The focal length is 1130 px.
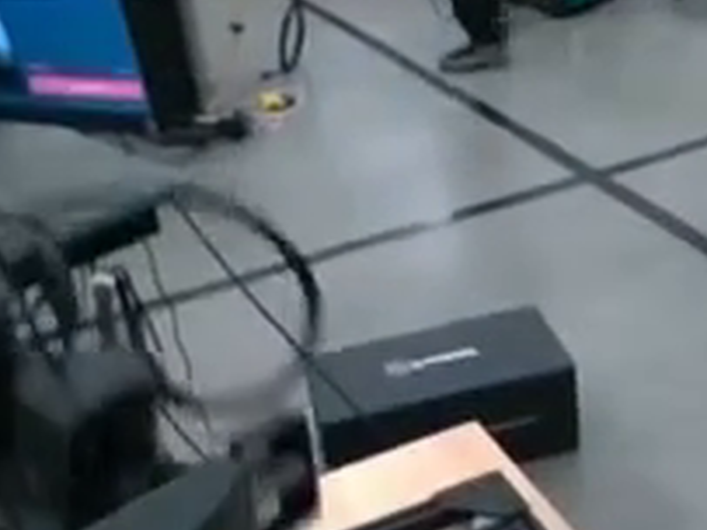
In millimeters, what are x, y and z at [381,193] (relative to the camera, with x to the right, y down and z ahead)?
(103, -235, 3798)

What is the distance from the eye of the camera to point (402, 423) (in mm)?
2279

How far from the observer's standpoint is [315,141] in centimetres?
429.7

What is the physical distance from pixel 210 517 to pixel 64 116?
1134 millimetres

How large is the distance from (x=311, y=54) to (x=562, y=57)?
118.1 centimetres

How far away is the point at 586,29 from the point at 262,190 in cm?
194.6

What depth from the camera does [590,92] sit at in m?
4.394

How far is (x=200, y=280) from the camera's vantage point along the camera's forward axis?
133.33 inches

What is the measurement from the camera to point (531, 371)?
7.520 feet

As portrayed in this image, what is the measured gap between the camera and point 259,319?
3.109 meters

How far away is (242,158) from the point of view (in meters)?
4.249

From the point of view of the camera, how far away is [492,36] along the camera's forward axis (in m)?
4.890

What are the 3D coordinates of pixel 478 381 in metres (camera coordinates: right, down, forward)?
(0.261, 0.240, 2.297)

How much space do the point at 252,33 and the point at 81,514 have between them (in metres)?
5.235

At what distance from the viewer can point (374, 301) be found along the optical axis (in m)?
3.173

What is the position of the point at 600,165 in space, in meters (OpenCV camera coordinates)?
(0.835, -0.330, 3.750)
